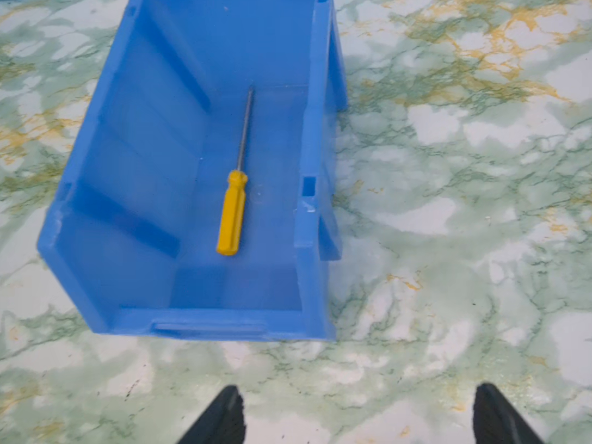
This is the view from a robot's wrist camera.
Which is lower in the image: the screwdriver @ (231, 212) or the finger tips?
In the image, the finger tips appear lower than the screwdriver @ (231, 212).
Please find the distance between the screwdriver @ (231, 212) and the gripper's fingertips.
The gap is 0.226 m.
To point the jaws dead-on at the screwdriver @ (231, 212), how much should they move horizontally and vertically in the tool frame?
Move the gripper 0.092 m left and 0.057 m down.
